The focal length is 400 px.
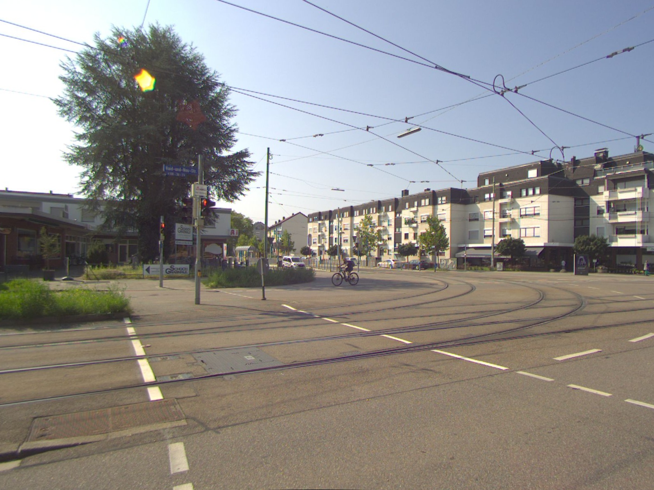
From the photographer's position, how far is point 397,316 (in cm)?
1015

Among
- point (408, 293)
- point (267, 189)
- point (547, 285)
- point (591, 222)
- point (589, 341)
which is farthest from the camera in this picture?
point (591, 222)

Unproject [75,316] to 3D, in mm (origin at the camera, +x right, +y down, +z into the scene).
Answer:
(-5787, 1580, 9160)

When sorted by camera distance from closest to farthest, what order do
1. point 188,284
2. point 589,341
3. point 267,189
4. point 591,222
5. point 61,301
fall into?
point 589,341 < point 61,301 < point 188,284 < point 267,189 < point 591,222

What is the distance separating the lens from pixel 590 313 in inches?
446

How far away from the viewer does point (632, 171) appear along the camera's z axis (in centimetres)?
5126

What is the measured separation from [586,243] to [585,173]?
11695 millimetres

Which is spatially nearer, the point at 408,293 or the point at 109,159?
the point at 408,293

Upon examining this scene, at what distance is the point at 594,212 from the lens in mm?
55134

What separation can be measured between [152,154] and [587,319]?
28.3 m

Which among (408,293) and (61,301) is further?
(408,293)

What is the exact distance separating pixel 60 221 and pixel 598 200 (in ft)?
203

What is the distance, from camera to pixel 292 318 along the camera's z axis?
975cm

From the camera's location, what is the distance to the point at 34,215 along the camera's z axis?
84.3 ft

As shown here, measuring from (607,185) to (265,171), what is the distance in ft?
144

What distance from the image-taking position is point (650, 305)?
44.6 feet

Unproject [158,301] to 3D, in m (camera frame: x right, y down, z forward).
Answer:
(-5.17, 1.65, 12.24)

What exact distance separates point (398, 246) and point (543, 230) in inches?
884

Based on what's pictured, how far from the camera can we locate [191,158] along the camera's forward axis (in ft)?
107

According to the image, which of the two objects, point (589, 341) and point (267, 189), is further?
point (267, 189)

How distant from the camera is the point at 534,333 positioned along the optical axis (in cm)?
828

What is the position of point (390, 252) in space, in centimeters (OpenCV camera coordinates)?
(1211, 131, 7751)

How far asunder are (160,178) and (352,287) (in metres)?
20.5
